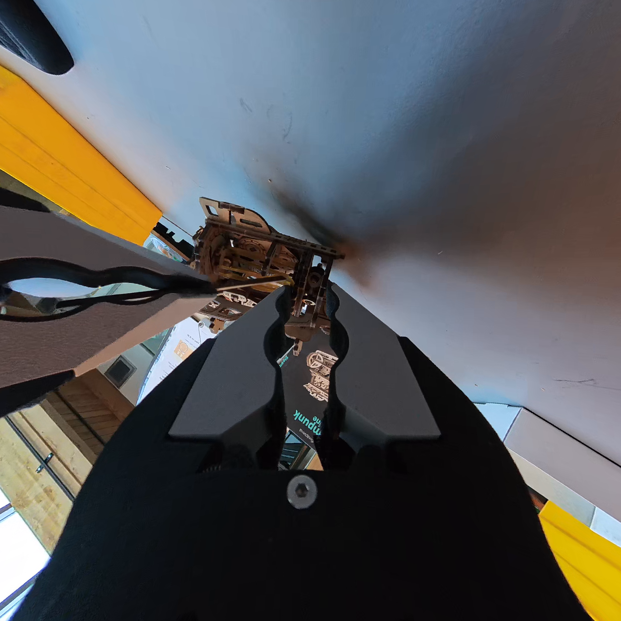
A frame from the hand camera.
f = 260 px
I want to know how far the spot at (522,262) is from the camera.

3.4 inches

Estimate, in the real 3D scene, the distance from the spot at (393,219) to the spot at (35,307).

208.5 inches

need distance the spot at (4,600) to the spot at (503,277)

181.4 inches

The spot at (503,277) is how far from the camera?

3.9 inches

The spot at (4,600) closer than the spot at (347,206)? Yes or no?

no

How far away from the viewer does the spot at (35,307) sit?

144.7 inches

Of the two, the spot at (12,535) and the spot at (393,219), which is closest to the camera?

the spot at (393,219)

